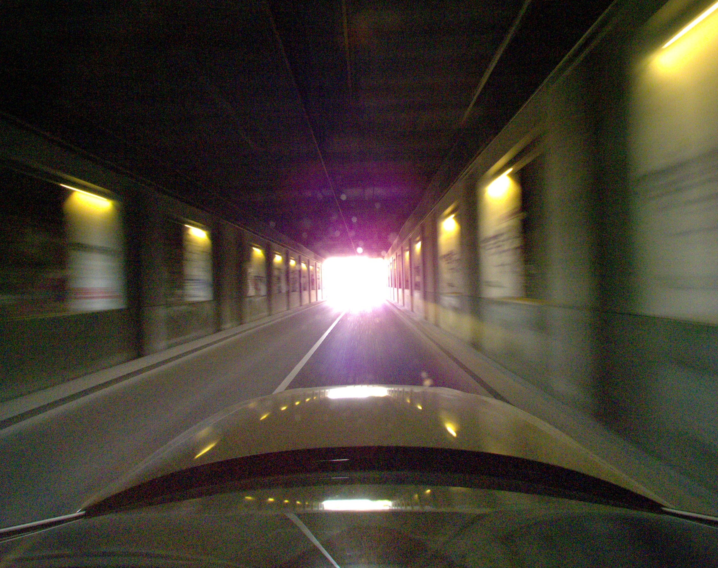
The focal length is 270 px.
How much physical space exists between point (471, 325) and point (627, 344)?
3927 mm

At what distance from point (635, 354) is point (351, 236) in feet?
51.1

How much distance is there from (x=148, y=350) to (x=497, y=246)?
809cm

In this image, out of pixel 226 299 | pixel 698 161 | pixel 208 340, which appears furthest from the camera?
pixel 226 299

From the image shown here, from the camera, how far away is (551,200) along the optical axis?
3.22 meters

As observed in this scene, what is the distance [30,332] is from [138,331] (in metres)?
2.06

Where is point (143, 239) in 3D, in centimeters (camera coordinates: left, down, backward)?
(502, -97, -611)

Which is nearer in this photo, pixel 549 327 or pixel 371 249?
pixel 549 327

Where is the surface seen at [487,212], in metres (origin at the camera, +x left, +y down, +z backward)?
(-2.40, -1.33, -5.20)

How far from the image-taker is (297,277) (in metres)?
19.4

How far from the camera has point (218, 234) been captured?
9073 millimetres

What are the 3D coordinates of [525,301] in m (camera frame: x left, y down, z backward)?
(-2.48, 0.29, -4.11)

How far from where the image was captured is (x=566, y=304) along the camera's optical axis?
10.4 feet

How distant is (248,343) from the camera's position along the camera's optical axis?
7.30m

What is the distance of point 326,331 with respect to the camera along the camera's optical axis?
8.84 metres

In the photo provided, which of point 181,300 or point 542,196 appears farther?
point 181,300

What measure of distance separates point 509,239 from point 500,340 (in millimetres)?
1952

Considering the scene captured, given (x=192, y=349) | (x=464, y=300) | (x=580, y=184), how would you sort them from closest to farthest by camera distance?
(x=580, y=184), (x=464, y=300), (x=192, y=349)

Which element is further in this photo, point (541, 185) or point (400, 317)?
point (400, 317)

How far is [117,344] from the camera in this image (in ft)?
17.4

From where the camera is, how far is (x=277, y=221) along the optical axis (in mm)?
13841

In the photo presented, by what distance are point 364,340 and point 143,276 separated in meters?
5.44

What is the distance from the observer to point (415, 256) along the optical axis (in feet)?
42.8
